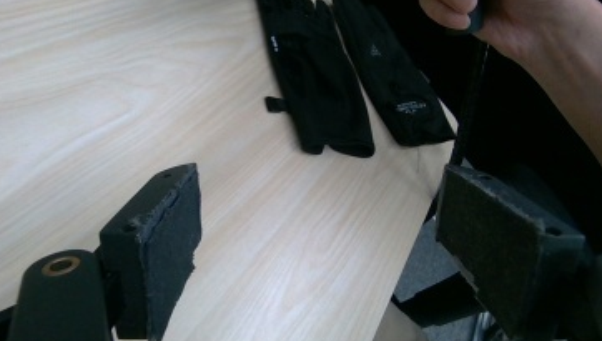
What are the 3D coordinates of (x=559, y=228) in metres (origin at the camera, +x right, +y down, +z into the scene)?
(0.049, 0.011, 0.070)

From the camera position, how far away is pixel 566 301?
71 mm

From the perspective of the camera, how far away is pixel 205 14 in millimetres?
297

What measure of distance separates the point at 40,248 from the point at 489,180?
0.645ft

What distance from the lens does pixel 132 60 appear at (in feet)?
0.79

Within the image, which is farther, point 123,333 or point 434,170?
point 434,170

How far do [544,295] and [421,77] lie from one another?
0.40m

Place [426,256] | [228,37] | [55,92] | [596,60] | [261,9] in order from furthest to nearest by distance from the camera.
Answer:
[426,256] > [261,9] > [228,37] > [596,60] > [55,92]

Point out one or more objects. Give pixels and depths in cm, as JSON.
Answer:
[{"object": "gloves", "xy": [313, 72], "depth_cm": 33.5}]

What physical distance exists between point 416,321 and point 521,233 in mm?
542

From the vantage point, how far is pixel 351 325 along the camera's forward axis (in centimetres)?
25.7

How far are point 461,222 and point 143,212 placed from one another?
7.5 centimetres

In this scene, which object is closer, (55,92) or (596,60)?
(55,92)

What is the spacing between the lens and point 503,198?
3.13 inches

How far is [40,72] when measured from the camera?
20.4 cm

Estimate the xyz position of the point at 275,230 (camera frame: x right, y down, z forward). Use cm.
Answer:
(-1.8, 4.2, 25.3)

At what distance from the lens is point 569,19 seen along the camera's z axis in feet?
0.75

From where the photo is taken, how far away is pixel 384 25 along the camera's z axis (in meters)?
0.43
